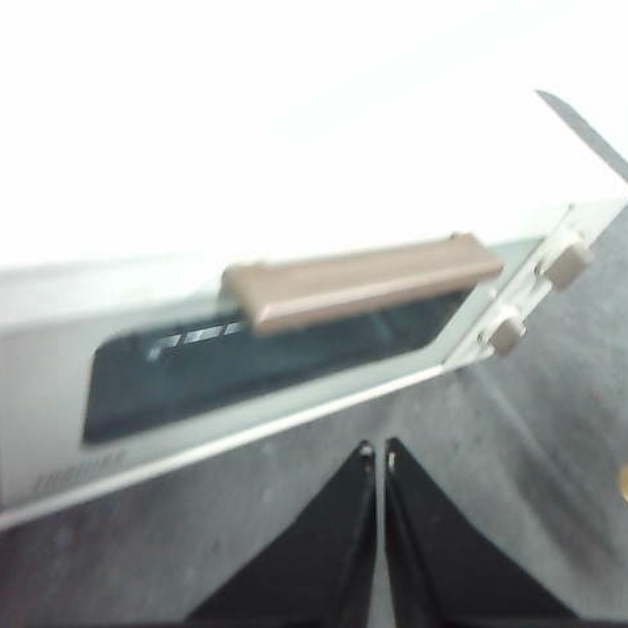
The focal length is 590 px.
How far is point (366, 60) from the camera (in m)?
0.34
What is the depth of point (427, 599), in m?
0.07
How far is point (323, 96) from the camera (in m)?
0.30
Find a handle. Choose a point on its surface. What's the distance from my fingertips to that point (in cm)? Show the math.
Where the fingertips would meet: at (381, 434), depth ≈ 13.3 cm
Handle: at (283, 297), depth ≈ 21.7 cm
Ahead = object depth − fingertip depth = 21.7 − 13.3 = 8.4 cm
Right of the fingertips ≈ -3.6 cm
Down from the fingertips ≈ -3.3 cm
Straight-line distance = √(ahead² + right² + down²) = √(8.4² + (-3.6)² + (-3.3)²) = 9.7 cm
